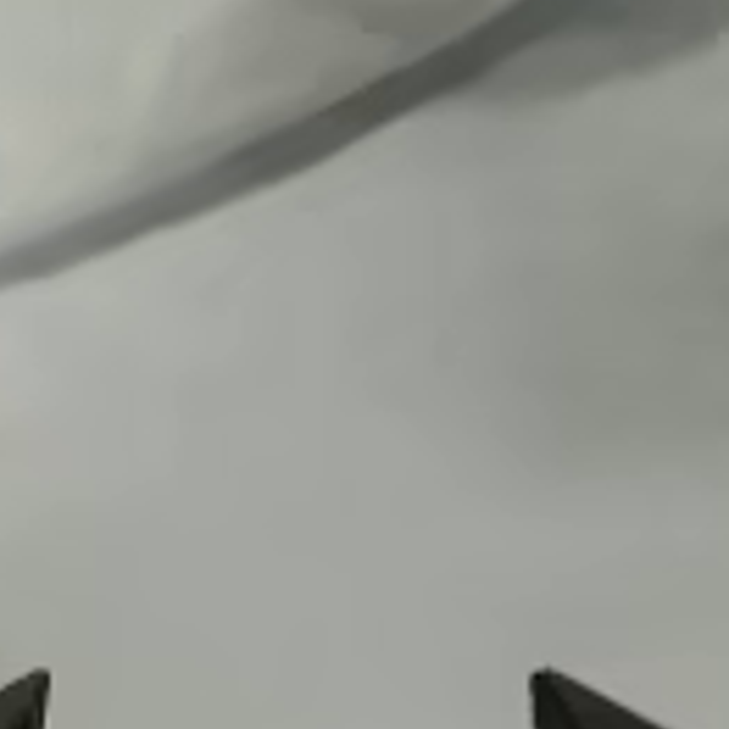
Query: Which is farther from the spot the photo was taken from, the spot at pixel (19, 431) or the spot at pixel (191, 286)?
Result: spot at pixel (19, 431)
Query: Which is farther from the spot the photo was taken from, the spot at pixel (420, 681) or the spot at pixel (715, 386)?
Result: spot at pixel (420, 681)
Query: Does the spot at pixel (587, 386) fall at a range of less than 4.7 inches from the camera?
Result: nope
